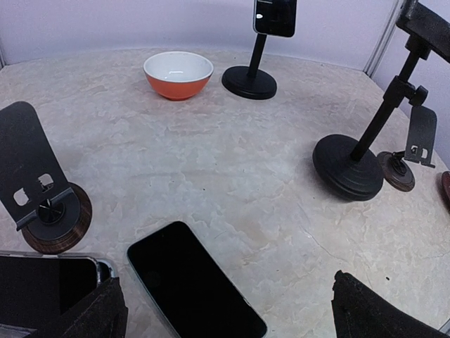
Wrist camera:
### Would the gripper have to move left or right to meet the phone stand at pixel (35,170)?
Left, that's it.

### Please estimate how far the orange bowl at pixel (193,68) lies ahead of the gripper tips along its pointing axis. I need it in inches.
Roughly 16 inches.

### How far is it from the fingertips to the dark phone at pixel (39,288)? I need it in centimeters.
About 19 centimeters from the dark phone at pixel (39,288).

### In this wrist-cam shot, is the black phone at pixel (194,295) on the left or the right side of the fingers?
Looks like left.

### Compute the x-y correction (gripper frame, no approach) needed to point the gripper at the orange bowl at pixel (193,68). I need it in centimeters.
The in-plane displacement from the gripper axis to the orange bowl at pixel (193,68) amounts to 6 centimeters to the left and 6 centimeters up.

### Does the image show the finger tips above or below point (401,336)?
In the image, the finger tips are above point (401,336).

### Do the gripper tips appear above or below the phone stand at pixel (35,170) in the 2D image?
The gripper tips appear below the phone stand at pixel (35,170) in the 2D image.

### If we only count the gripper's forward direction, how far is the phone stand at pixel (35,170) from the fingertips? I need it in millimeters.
95 millimeters from the fingertips.

